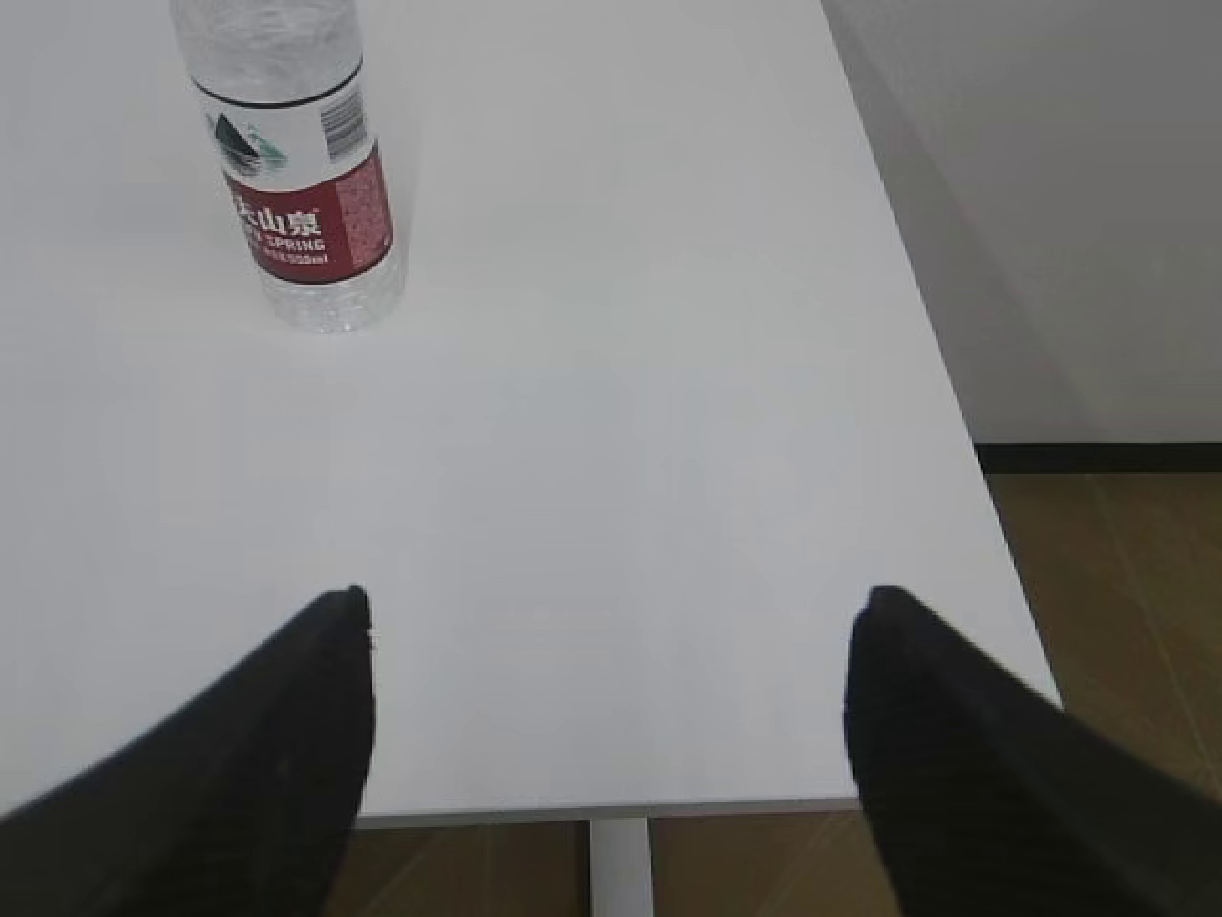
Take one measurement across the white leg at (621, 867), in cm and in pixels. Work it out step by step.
Real span ≈ 6.0 cm
Endpoints: (591, 869), (650, 866)
Apparent span = √((650 - 591)² + (869 - 866)²) = 59 px
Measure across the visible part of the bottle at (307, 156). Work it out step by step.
Real span ≈ 6.0 cm
Endpoints: (224, 172), (376, 143)
Apparent span = √((376 - 224)² + (172 - 143)²) = 155 px
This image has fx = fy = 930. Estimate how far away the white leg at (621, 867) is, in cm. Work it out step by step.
Depth = focal length · real span / apparent span = 930 · 6.0 / 59 = 94.6 cm
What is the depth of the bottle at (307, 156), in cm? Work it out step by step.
Depth = focal length · real span / apparent span = 930 · 6.0 / 155 = 36.0 cm
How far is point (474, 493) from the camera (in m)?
0.392
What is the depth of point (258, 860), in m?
0.083
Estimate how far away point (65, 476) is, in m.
0.384
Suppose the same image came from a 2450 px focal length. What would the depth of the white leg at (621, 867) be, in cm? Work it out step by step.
Depth = focal length · real span / apparent span = 2450 · 6.0 / 59 = 249.2 cm
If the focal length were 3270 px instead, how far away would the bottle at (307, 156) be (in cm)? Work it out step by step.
Depth = focal length · real span / apparent span = 3270 · 6.0 / 155 = 126.6 cm
